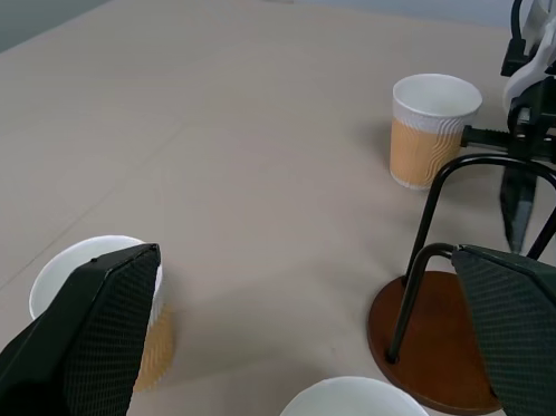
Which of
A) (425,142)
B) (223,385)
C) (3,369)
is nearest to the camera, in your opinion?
(3,369)

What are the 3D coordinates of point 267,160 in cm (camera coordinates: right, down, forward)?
(-1.1, -4.9, 45.1)

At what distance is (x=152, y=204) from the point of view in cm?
41.2

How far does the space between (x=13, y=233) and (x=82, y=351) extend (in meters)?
0.394

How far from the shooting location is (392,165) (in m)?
0.418

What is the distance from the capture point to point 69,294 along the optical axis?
0.069 meters

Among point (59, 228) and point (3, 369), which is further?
point (59, 228)

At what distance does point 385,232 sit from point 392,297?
67mm

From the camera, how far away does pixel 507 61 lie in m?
0.310

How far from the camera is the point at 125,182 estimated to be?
1.434ft

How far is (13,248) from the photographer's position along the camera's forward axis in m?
0.380

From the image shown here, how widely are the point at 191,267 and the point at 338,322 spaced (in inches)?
4.97

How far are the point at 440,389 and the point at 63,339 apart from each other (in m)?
0.268

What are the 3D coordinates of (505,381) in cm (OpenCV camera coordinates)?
(4.3, 3.3, 8.3)

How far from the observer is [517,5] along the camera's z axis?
1.079 ft

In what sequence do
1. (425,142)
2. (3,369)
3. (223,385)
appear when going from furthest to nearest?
(425,142) → (223,385) → (3,369)

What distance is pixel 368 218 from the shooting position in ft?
1.270

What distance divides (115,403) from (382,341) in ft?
0.832

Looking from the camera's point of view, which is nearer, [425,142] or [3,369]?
[3,369]

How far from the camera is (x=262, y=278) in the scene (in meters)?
0.348

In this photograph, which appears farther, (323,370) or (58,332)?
(323,370)

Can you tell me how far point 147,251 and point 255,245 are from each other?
0.277 m

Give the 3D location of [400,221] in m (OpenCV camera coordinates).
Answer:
(0.105, 0.012, 0.383)
